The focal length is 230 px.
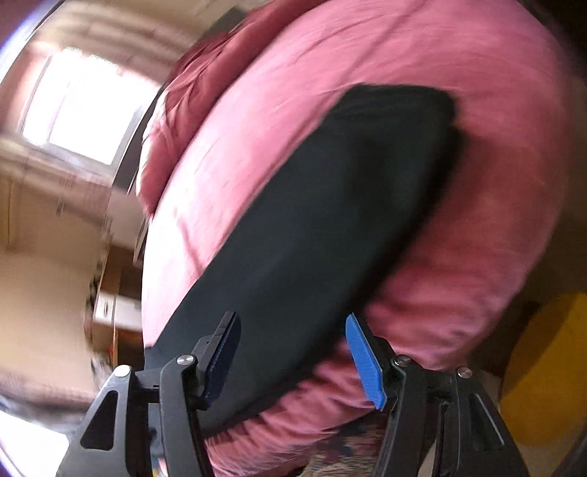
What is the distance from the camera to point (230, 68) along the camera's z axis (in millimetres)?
792

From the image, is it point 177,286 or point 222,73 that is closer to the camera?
point 177,286

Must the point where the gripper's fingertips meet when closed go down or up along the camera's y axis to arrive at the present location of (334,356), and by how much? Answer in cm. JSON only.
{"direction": "down", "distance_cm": 4.6}

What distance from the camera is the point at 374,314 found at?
15.9 centimetres

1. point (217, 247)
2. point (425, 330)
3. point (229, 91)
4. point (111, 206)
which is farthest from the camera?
point (111, 206)

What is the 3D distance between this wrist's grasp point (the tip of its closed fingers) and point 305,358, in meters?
0.06

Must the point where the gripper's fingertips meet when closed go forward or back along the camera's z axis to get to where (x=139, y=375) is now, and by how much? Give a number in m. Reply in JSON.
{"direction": "back", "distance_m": 0.065}

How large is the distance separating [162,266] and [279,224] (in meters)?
0.47

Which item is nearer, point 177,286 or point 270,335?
point 270,335

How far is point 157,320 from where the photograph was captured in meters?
0.48

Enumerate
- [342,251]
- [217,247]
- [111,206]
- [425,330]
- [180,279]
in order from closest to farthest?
[425,330] → [342,251] → [217,247] → [180,279] → [111,206]

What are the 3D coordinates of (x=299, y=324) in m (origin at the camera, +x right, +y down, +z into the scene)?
(0.006, 0.056, 0.178)

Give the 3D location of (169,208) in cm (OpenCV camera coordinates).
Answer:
(-44.1, -17.1, 71.0)

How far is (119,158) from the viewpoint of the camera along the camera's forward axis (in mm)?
1521

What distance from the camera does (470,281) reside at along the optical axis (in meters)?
0.11

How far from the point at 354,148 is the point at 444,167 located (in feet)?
0.27

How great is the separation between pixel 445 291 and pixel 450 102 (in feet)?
0.57

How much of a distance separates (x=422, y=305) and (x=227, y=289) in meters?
0.21

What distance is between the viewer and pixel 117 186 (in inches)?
58.08

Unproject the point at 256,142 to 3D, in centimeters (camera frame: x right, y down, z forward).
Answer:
(-5.8, -18.1, 32.6)

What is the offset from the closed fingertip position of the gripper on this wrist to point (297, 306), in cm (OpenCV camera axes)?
(0.3, 0.6, 5.5)

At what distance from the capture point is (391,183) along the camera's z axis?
0.507ft

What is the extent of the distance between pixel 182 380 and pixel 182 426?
0.02 meters

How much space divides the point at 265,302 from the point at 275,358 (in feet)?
0.18

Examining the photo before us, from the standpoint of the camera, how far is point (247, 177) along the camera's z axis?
30.8cm

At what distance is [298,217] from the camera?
0.694 ft
